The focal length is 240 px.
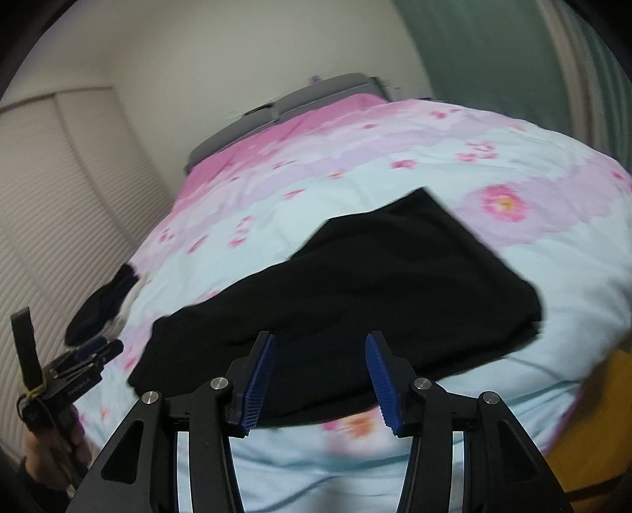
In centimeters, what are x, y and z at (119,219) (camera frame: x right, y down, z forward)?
(-158.6, -41.2, 141.5)

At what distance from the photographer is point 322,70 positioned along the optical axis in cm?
167.8

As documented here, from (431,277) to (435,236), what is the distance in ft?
0.226

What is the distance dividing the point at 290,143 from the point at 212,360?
42.20 inches

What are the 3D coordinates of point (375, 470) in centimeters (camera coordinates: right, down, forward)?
(4.3, 15.5, 13.9)

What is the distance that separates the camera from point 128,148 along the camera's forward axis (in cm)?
160.8

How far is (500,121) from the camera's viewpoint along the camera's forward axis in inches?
17.98

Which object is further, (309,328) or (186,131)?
(186,131)

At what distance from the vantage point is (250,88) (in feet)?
5.670

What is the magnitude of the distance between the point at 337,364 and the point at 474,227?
0.249 metres

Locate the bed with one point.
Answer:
(572, 283)

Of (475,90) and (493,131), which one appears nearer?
(493,131)

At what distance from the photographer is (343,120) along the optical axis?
104.7 cm

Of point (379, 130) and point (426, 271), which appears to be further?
point (379, 130)

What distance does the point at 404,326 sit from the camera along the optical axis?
0.712ft

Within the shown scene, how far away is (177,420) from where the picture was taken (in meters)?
0.061

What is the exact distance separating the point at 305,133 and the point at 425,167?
94.8 centimetres

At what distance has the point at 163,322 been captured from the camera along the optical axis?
37.6 centimetres
